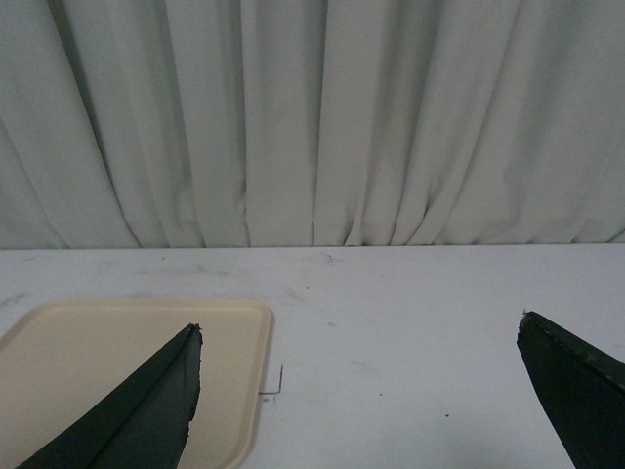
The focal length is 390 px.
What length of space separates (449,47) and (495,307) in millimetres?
332

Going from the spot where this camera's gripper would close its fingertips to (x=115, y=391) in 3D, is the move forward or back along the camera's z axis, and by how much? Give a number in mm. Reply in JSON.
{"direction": "back", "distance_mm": 26}

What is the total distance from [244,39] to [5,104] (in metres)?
0.313

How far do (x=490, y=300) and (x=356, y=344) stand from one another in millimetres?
208

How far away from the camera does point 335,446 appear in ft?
1.162

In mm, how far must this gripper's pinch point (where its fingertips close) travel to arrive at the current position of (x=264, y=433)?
312

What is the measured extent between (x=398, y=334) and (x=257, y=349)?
172 mm

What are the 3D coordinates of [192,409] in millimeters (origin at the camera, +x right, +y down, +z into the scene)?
(-29, 41, 92)

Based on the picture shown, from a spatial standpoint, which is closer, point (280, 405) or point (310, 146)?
point (280, 405)

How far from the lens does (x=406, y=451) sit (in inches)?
13.78

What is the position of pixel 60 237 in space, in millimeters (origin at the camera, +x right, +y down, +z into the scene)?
(-409, -2, 624)

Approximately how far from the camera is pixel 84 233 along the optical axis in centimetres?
61.4

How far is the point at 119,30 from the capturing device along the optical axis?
0.425 m

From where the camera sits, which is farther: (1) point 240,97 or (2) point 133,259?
(2) point 133,259

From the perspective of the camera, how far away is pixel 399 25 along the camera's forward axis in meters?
0.452

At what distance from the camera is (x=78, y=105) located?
491mm

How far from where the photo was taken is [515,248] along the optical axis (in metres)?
0.641

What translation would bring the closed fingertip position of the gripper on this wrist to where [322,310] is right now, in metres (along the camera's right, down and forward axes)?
(0.005, 0.071, 0.413)

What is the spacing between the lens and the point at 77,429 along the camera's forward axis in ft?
0.215

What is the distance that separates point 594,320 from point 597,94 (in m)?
0.287

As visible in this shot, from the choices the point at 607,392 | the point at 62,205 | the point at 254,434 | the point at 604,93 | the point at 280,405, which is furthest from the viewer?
the point at 62,205

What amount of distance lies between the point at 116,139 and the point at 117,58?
0.107 metres

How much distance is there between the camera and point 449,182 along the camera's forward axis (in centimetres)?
54.4

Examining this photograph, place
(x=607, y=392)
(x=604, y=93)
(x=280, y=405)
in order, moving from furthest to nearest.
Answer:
(x=604, y=93) > (x=280, y=405) > (x=607, y=392)

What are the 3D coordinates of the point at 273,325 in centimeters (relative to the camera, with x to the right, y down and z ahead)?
(-4.9, 10.9, 48.8)

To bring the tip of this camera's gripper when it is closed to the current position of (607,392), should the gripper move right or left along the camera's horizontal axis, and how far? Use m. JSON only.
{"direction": "right", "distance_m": 0.047}

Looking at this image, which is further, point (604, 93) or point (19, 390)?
point (604, 93)
